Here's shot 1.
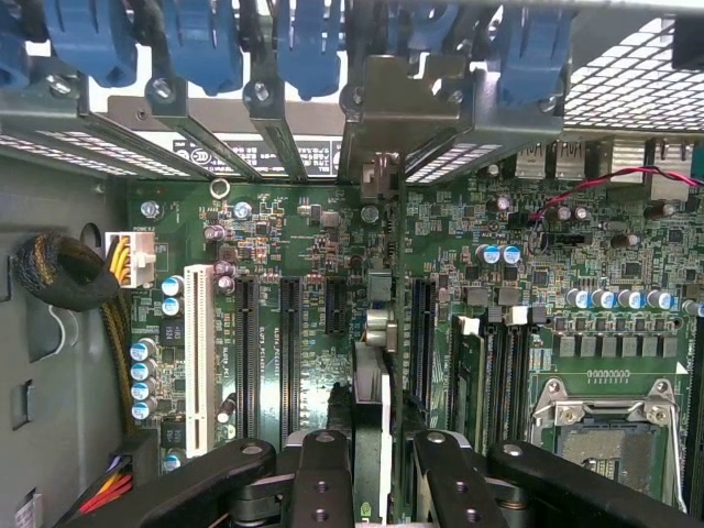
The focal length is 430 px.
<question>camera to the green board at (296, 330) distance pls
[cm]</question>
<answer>20.2 centimetres.</answer>
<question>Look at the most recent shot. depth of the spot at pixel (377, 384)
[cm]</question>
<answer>13.8 centimetres.</answer>
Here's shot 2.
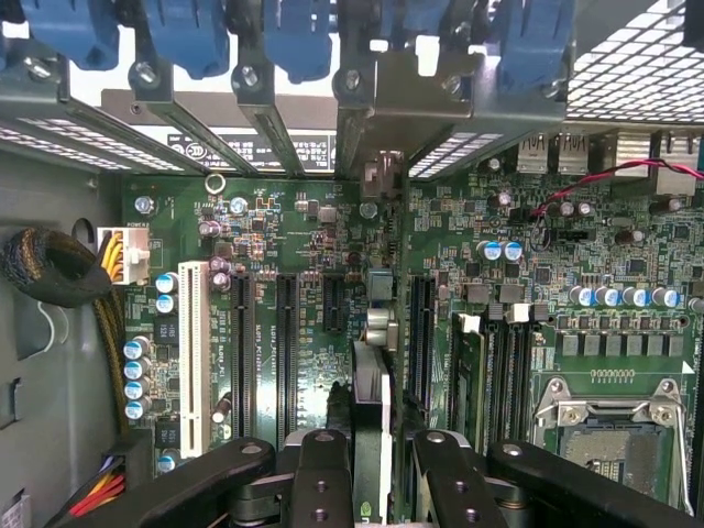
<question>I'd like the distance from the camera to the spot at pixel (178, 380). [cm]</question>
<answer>19.8 centimetres.</answer>
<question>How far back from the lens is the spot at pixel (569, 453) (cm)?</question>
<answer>20.8 centimetres.</answer>
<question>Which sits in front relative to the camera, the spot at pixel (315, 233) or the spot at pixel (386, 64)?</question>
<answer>The spot at pixel (386, 64).</answer>
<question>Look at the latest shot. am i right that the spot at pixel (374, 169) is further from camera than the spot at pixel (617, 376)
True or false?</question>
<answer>False.</answer>
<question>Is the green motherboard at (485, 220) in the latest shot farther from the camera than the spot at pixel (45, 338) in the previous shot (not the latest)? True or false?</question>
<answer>True.</answer>
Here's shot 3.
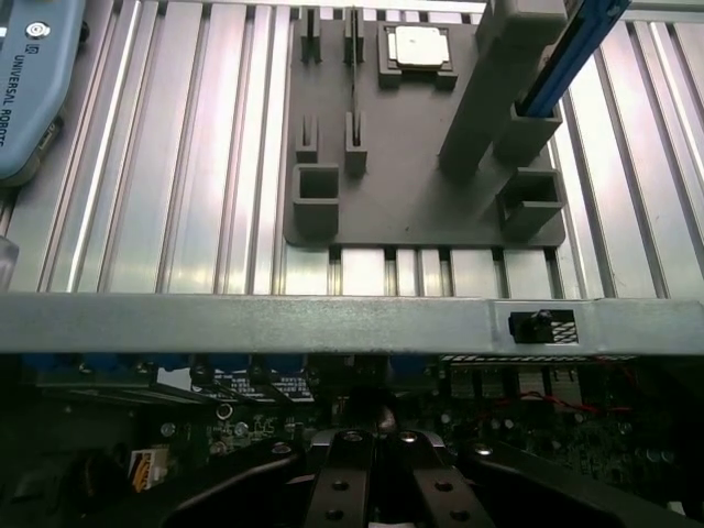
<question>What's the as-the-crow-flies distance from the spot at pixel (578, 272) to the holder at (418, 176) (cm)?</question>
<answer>13.7 centimetres.</answer>
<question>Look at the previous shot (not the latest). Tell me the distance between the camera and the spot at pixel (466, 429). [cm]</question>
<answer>19.9 centimetres.</answer>
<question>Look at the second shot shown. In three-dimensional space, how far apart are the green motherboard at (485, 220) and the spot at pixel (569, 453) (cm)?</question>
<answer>12.0 centimetres.</answer>
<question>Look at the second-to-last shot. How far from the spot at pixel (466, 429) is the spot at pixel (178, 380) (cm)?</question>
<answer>13.5 centimetres.</answer>
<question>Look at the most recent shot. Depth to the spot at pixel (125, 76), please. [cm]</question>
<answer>36.0 centimetres.</answer>
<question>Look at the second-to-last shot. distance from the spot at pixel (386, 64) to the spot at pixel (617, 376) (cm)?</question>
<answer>19.5 centimetres.</answer>
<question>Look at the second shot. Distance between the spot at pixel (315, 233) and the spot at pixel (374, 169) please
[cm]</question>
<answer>5.3 centimetres.</answer>
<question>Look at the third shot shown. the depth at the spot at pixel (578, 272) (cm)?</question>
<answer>31.7 centimetres.</answer>
